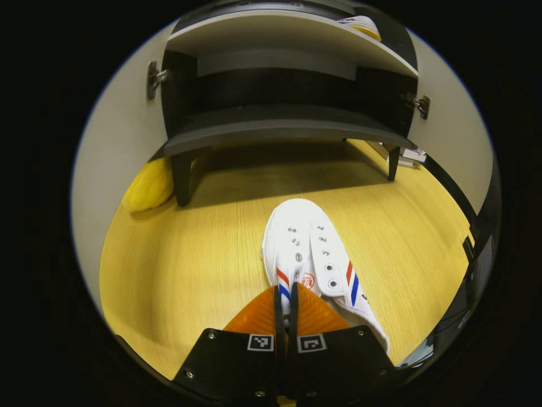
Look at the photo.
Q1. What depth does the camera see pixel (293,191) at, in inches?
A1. about 11.7in

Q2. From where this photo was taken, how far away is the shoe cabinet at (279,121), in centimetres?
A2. about 22.3cm

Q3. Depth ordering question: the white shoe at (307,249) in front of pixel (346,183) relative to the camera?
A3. yep

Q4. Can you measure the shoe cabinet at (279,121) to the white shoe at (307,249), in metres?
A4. about 0.187m

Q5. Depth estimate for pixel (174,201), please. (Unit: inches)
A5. about 11.0in

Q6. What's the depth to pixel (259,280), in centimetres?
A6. about 18.7cm

